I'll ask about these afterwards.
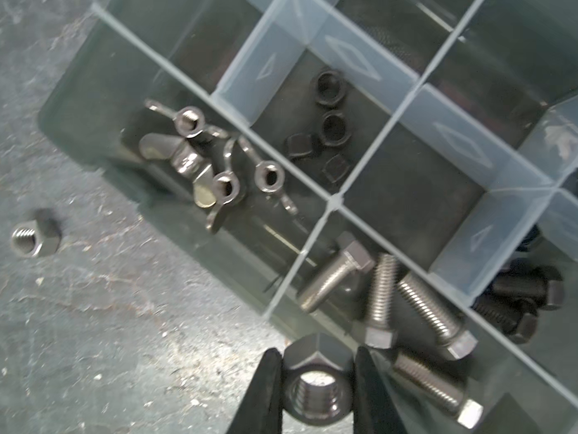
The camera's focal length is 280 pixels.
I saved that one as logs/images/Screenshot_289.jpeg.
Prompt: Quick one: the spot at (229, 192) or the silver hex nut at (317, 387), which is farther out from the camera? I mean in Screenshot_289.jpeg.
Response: spot at (229, 192)

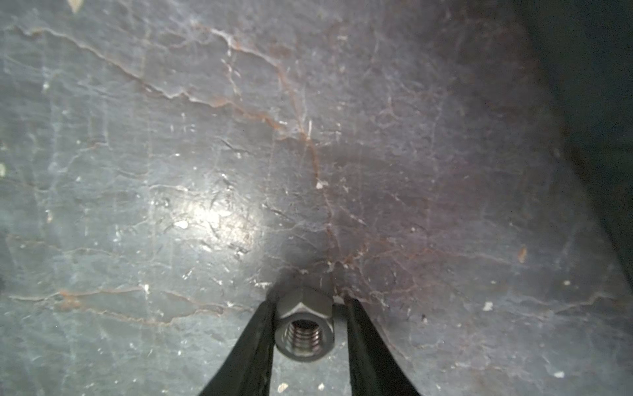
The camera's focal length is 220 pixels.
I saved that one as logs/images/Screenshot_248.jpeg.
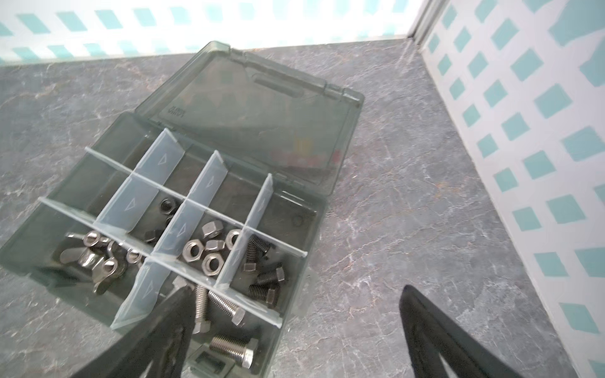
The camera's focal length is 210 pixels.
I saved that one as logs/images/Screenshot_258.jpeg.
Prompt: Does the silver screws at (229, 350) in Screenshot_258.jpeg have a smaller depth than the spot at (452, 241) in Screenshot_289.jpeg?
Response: No

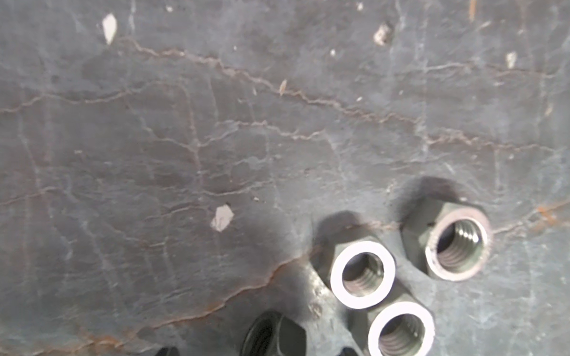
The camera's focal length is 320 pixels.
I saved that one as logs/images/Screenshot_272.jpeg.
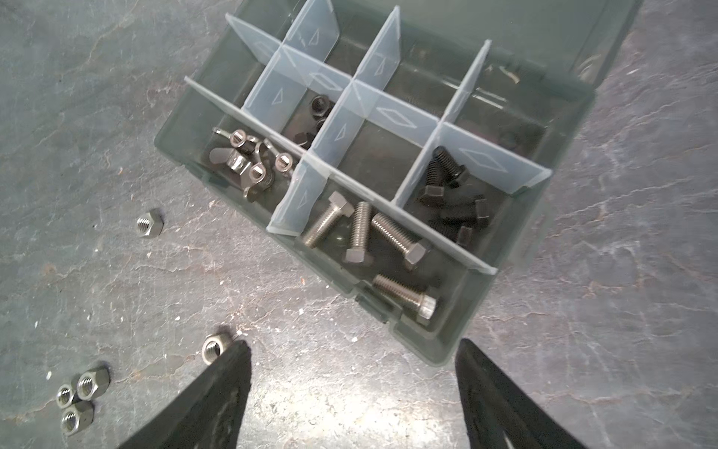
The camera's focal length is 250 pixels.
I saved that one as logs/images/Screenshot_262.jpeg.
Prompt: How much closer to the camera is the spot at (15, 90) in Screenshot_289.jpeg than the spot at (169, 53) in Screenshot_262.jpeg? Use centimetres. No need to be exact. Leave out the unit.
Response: 10

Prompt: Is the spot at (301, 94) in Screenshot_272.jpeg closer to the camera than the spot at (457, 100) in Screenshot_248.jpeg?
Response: No

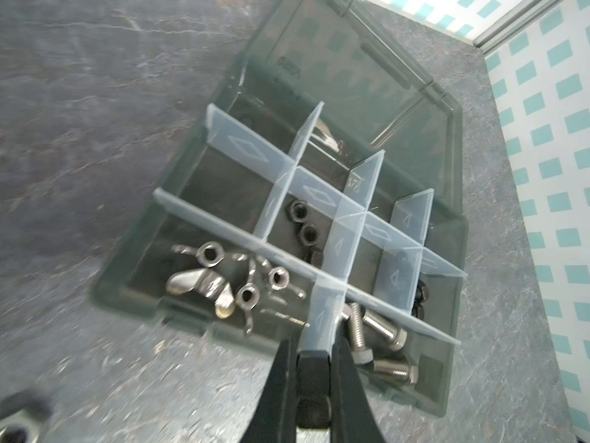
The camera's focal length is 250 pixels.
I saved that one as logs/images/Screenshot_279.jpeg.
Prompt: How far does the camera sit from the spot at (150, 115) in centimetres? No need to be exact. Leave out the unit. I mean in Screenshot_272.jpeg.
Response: 9

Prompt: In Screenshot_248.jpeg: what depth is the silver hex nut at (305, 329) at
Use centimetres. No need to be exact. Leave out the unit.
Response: 9

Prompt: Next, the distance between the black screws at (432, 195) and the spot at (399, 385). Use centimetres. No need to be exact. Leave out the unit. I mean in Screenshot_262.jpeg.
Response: 14

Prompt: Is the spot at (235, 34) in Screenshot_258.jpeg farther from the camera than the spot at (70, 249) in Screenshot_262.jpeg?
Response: Yes

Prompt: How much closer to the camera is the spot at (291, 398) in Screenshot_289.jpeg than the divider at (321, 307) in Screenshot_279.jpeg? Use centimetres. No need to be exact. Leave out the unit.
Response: 12

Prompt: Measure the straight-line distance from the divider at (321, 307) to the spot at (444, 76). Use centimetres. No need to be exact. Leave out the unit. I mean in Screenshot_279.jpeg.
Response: 42

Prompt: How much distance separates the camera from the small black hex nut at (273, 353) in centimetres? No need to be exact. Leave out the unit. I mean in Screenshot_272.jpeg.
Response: 9

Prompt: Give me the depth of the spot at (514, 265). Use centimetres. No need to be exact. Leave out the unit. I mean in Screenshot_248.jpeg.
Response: 9

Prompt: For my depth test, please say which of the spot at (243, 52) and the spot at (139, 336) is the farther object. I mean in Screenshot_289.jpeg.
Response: spot at (139, 336)

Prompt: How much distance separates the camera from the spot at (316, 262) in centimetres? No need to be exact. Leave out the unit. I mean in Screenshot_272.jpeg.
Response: 11

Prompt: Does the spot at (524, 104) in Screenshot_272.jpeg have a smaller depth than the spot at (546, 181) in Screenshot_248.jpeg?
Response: No

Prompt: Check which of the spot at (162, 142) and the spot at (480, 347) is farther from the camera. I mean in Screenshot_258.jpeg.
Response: spot at (162, 142)

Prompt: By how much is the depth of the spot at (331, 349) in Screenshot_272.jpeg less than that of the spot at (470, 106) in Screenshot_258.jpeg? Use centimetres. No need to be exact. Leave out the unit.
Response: 27

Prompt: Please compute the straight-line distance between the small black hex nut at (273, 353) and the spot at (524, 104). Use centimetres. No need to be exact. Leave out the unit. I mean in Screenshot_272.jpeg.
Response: 11

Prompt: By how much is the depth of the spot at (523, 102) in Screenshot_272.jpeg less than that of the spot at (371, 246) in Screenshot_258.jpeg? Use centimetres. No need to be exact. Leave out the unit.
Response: 16

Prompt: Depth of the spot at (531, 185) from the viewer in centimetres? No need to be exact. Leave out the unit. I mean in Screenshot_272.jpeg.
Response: 13

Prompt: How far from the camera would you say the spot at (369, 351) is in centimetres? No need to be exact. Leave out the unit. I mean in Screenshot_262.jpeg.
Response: 21

